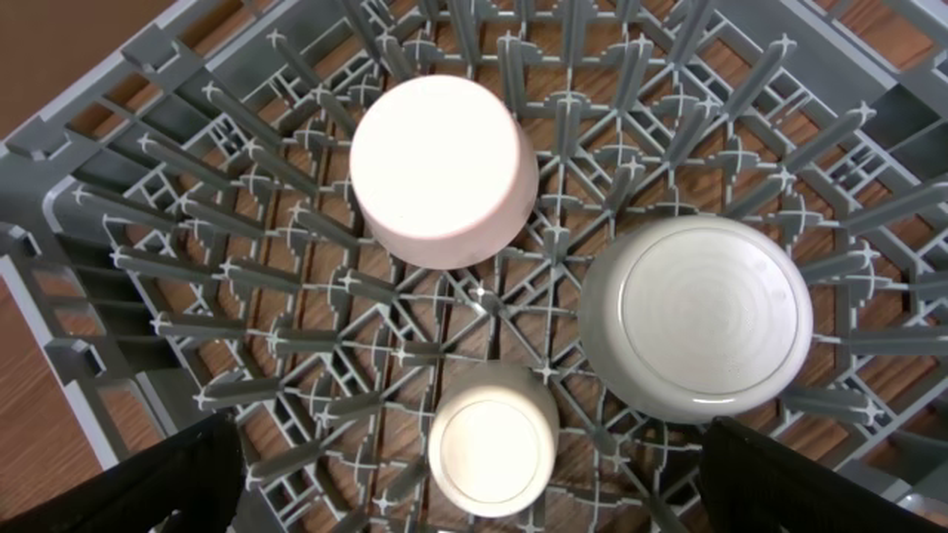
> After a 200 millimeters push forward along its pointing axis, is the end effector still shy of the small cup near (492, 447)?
No
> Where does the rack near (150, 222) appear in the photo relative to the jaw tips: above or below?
Above
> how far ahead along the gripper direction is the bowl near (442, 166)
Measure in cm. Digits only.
19.4
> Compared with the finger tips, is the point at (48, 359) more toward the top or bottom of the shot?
Top
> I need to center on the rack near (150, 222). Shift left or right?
left
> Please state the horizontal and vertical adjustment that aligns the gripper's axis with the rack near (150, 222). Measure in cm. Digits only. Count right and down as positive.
[-23.9, 4.8]
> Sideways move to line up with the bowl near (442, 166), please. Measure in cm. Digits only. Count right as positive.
-1.7
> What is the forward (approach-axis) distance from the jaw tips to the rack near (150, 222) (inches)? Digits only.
10.3
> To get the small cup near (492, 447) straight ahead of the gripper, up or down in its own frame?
down
